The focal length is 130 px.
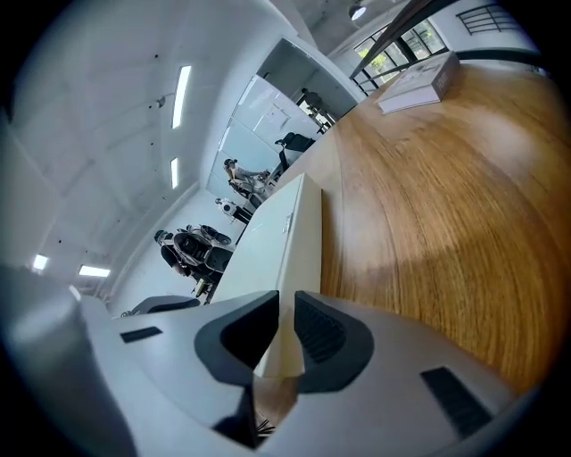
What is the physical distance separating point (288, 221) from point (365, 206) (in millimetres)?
107

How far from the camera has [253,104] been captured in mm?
2162

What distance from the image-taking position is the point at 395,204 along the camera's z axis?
0.128m

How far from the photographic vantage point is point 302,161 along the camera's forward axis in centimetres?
65.9

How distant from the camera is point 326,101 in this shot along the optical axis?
11.892 feet

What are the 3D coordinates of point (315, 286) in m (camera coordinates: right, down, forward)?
(0.034, 0.074, 0.150)

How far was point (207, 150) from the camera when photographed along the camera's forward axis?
3221mm

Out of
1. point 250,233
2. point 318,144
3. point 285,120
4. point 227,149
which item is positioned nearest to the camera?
point 250,233

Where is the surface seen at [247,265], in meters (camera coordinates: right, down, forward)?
(-0.058, 0.060, 0.186)

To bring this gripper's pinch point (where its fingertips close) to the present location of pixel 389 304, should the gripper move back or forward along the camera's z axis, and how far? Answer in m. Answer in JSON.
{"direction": "back", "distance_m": 0.022}

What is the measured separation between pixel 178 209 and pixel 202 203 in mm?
848

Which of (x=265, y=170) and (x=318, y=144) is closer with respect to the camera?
(x=318, y=144)

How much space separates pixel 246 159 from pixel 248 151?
24.0 centimetres

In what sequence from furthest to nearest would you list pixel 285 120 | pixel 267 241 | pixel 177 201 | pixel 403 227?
1. pixel 177 201
2. pixel 285 120
3. pixel 267 241
4. pixel 403 227

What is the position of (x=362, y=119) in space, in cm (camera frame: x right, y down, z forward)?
(24.8, -34.5, 34.0)

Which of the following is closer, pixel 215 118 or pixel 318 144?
pixel 318 144

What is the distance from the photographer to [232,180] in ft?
7.599

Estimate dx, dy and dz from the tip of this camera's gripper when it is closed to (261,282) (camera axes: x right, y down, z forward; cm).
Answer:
(-2.1, 1.1, 3.3)

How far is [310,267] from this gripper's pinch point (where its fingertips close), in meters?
0.065

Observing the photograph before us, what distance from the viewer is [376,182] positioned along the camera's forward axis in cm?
17.1

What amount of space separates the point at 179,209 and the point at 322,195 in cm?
530.6

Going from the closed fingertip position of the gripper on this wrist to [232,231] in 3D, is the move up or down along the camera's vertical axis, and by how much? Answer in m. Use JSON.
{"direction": "down", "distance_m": 0.234}

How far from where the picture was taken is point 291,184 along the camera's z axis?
0.268 meters

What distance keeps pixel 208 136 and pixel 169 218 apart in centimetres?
296.0

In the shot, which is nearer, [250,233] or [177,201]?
[250,233]

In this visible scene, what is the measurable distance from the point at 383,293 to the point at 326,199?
198 mm

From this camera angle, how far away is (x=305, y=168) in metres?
0.532
